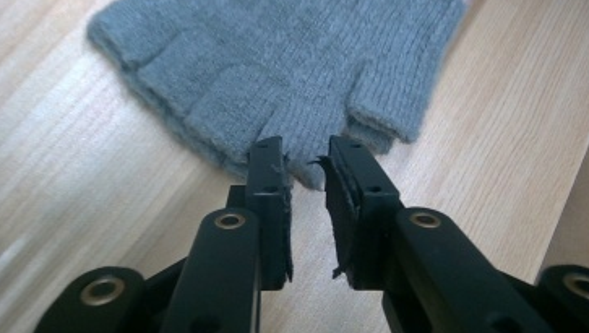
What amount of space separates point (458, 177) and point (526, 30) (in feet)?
0.31

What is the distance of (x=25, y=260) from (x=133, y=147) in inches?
1.94

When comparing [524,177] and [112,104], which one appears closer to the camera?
[112,104]

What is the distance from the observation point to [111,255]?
0.11m

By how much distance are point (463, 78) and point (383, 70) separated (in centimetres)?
5.6

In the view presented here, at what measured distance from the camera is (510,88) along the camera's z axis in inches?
6.75

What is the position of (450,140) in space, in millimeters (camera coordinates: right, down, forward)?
(68, -11, 157)

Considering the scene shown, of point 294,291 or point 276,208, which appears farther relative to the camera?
point 294,291

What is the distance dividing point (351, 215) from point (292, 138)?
0.125ft

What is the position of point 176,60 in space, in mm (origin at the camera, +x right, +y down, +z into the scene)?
(-43, -39, 128)

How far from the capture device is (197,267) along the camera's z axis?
0.200 feet

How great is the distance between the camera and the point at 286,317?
12.3 centimetres

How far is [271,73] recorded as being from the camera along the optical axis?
0.13 metres

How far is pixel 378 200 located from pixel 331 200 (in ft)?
0.07

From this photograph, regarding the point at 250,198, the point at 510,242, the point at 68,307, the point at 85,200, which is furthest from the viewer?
the point at 510,242

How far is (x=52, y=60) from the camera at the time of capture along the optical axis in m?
0.12

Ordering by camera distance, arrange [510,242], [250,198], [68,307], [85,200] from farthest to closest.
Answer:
[510,242], [85,200], [250,198], [68,307]

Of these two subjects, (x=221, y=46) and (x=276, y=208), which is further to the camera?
(x=221, y=46)

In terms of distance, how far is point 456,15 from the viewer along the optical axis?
0.463 feet

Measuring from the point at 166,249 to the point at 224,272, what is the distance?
68 millimetres

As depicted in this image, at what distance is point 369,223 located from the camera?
8.1 centimetres

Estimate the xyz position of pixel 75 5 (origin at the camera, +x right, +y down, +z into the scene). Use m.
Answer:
(-0.083, -0.061, 0.130)

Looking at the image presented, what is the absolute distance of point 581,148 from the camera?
0.17 metres
